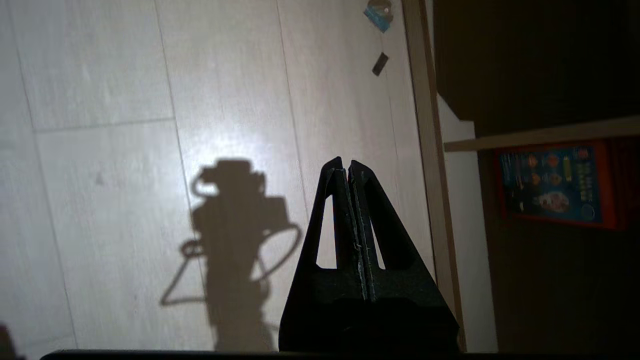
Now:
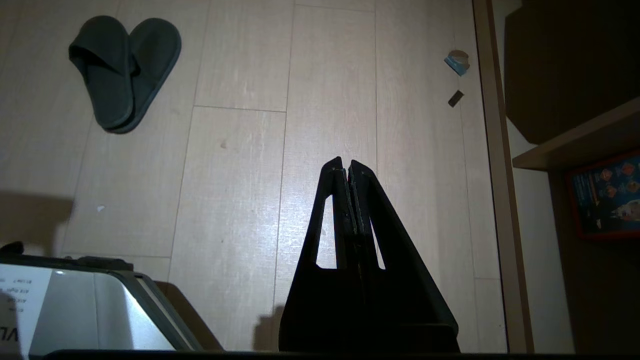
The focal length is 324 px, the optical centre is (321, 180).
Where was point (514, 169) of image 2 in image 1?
[445, 153]
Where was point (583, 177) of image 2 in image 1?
[510, 158]
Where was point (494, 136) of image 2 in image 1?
[423, 110]
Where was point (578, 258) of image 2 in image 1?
[500, 230]
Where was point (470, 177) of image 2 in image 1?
[401, 158]
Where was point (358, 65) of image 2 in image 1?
[258, 34]
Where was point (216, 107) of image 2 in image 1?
[71, 129]
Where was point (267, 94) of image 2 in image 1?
[142, 97]
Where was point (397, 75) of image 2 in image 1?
[309, 43]
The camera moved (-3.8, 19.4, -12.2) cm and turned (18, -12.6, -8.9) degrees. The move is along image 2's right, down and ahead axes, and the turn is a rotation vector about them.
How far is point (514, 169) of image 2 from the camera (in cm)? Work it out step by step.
Match in image 1: (445, 153)
Lens distortion: small
Without the rotation = (445, 153) rotated by (-18, 12.6, 8.9) degrees = (537, 289)
Shift in y = 289 - 169 = 120 px
Pixels from centre = 289 - 180 = 109 px
Depth = (focal length × move down - pixels from centre × move ahead) / shift = (324 × 19.4 - 109 × (-12.2)) / 120 = (6285.6 - (-1329.8)) / 120 = 7615.4 / 120 = 63.5 cm
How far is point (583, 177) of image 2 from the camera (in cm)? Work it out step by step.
Match in image 1: (510, 158)
Lens distortion: small
Without the rotation = (510, 158) rotated by (-18, 12.6, 8.9) degrees = (627, 311)
Shift in y = 311 - 177 = 134 px
Pixels from centre = 311 - 180 = 131 px
Depth = (focal length × move down - pixels from centre × move ahead) / shift = (324 × 19.4 - 131 × (-12.2)) / 134 = (6285.6 - (-1598.2)) / 134 = 7883.8 / 134 = 58.8 cm
